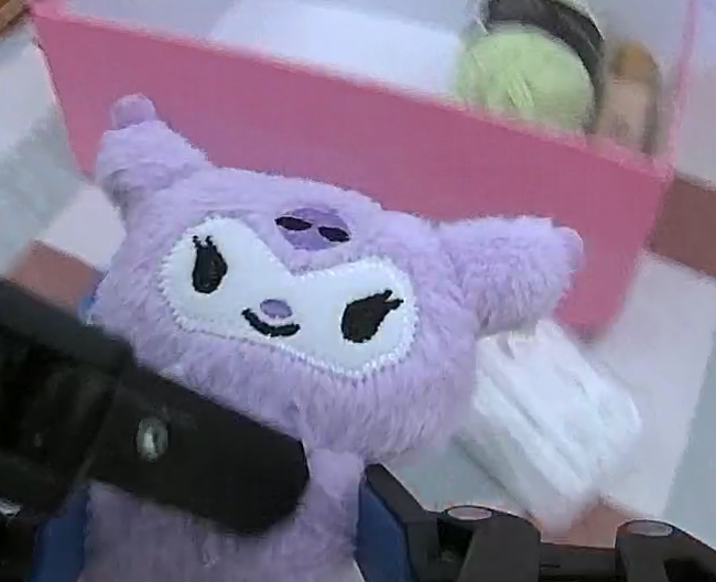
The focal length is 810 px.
Which lies at a shorter distance from the camera: the spot at column 277, row 152 or the spot at column 217, row 515?
Answer:
the spot at column 217, row 515
Tell me how far into the scene the spot at column 414, row 154 sits, measured from the camera. Round it.
Answer:
around 0.31 meters
Find the real distance, not the image one, between the spot at column 248, row 286 and the spot at column 414, row 154. Round it.
Answer:
around 0.19 meters
